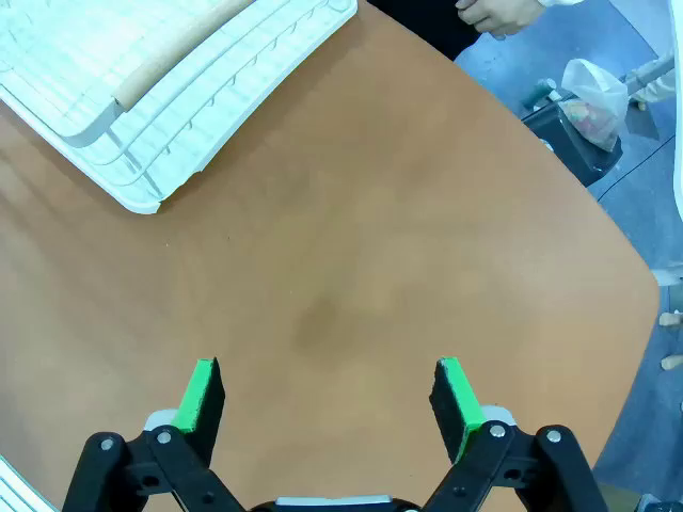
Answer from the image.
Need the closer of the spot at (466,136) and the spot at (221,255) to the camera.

That would be the spot at (221,255).

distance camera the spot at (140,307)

Maybe 27.2cm.

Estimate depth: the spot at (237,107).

Somewhere near 30.2cm.

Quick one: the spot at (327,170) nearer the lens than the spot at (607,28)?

Yes.

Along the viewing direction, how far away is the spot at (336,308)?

Approximately 29.8cm.

